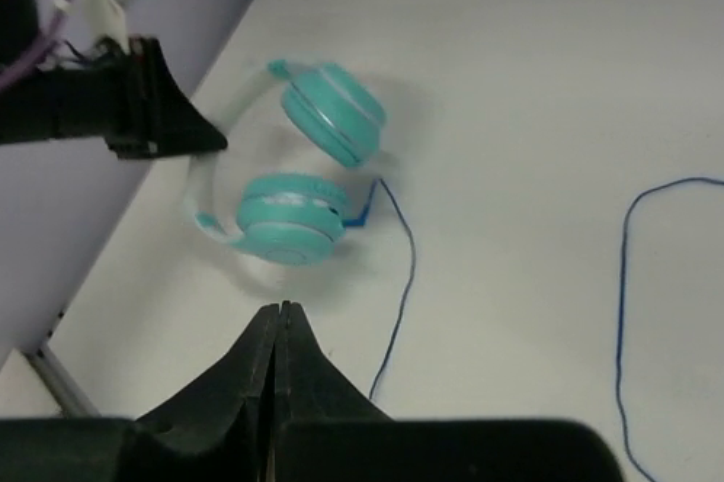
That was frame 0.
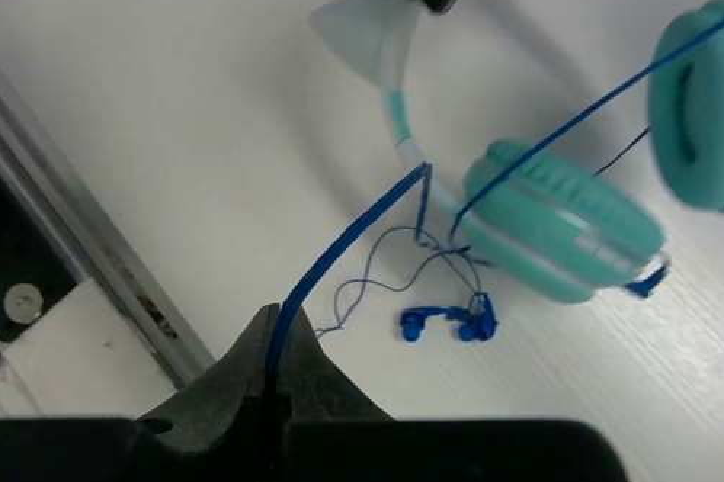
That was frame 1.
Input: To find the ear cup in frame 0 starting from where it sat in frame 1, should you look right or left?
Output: Left
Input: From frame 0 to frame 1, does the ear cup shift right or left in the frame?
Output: Right
